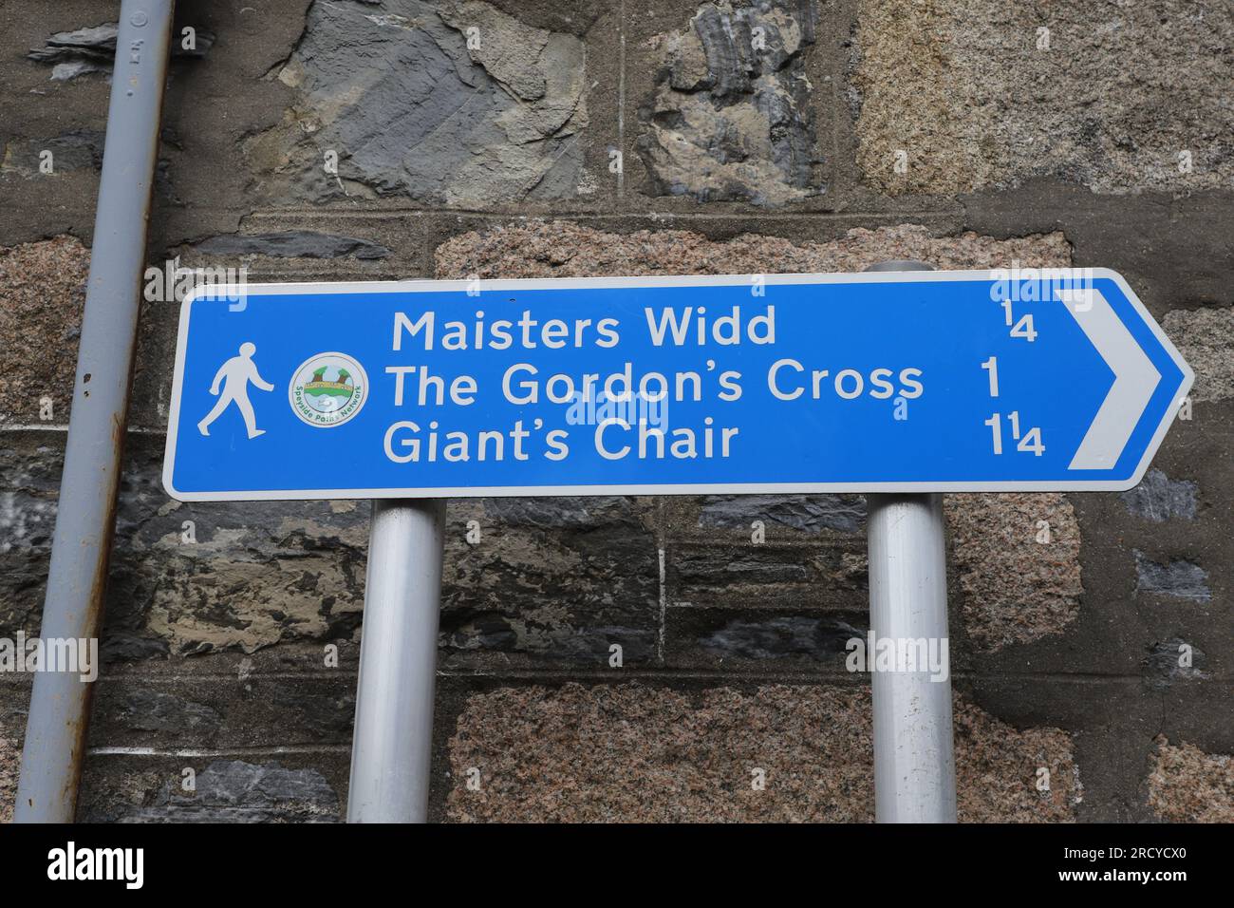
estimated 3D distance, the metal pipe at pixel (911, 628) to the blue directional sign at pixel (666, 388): 33 cm
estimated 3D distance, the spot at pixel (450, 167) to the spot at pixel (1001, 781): 110 cm
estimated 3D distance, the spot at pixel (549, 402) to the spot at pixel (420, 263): 67 cm
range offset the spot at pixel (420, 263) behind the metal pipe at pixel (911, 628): 69 cm
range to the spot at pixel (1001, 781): 199 cm
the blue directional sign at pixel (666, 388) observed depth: 162 cm
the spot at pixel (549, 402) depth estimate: 161 cm
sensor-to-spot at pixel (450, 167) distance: 226 cm
